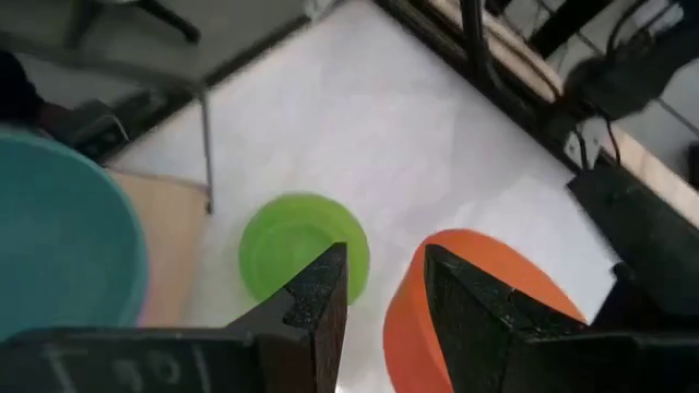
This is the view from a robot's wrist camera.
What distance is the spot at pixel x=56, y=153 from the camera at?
About 7.5 inches.
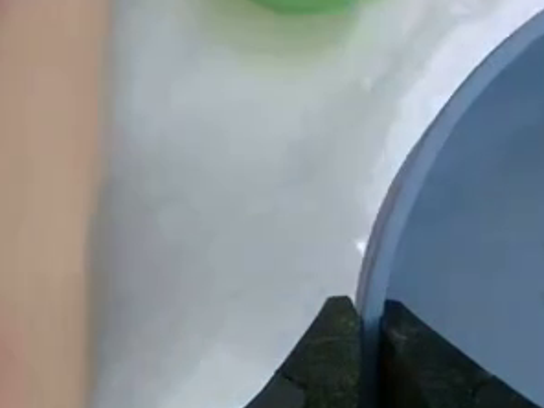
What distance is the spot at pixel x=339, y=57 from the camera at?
About 13.4 inches.
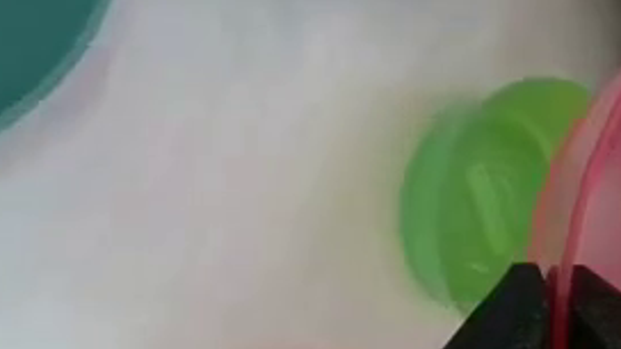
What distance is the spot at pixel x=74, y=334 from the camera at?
About 11.2 inches.
